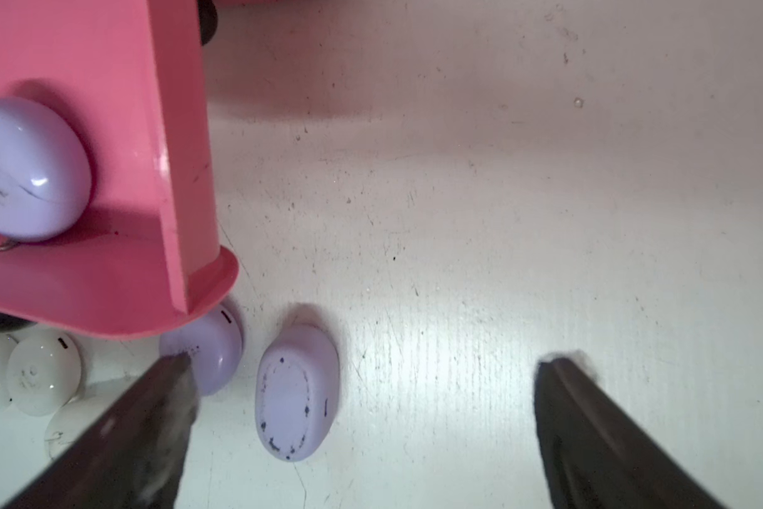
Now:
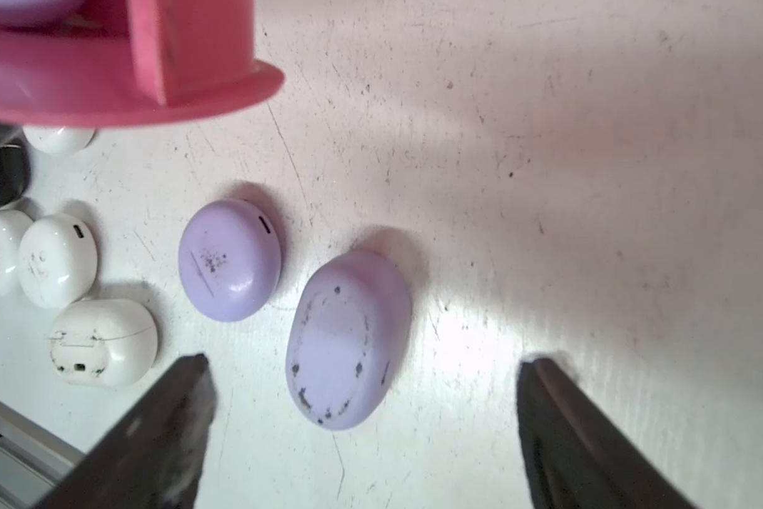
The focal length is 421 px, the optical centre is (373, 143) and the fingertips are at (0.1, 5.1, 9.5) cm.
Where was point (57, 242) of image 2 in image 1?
[44, 355]
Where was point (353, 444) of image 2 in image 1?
[310, 470]
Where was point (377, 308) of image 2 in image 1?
[313, 364]
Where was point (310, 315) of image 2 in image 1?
[266, 383]
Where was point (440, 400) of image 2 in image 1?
[366, 422]
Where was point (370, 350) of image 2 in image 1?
[312, 396]
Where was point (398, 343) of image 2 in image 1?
[333, 388]
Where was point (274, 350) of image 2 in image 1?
[243, 411]
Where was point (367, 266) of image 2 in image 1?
[303, 337]
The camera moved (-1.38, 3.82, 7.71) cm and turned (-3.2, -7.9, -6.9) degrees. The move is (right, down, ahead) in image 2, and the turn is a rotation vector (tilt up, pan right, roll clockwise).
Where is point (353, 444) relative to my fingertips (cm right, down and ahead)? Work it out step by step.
In image 1: (310, 470)
Lens distortion: small, but non-square pixels can throw off triangulation
Depth by eye ≈ 17.8 cm
Right of the camera ≈ -0.8 cm
Down from the camera ≈ 11.9 cm
Offset = (right, down, depth) - fingertips = (-0.8, 11.9, 17.8) - (0.1, 5.1, 9.5) = (-0.9, 6.8, 8.3) cm
Between the fingers? no
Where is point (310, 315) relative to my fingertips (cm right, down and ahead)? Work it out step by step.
In image 1: (266, 383)
Lens distortion: small, but non-square pixels can throw off triangulation
Depth by eye ≈ 15.5 cm
Right of the camera ≈ -2.3 cm
Down from the camera ≈ 5.9 cm
Offset = (right, down, depth) - fingertips = (-2.3, 5.9, 15.5) - (0.1, 5.1, 9.5) = (-2.4, 0.8, 6.0) cm
Between the fingers? no
